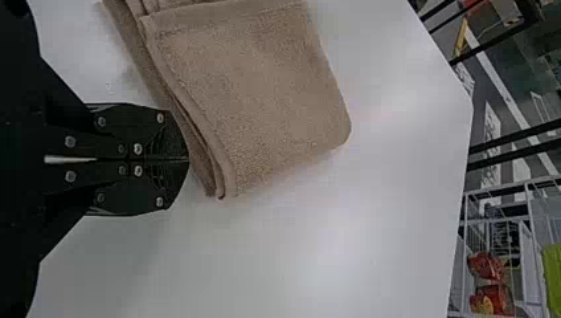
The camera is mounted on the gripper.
At what distance from the camera does the spot at (201, 233) appear? [mm] Answer: 215 millimeters
At what distance from the camera does the spot at (499, 141) appear? [mm] Answer: 1745 millimeters
At what distance from the camera does the spot at (89, 206) appear? [mm] Answer: 121 millimeters
At what distance from the camera does the spot at (494, 284) appear? [mm] Answer: 1276 millimeters
At what distance from the camera does the spot at (397, 64) appear? [mm] Answer: 524 millimeters
At what distance from the camera does the spot at (405, 167) appear? [mm] Answer: 426 millimeters
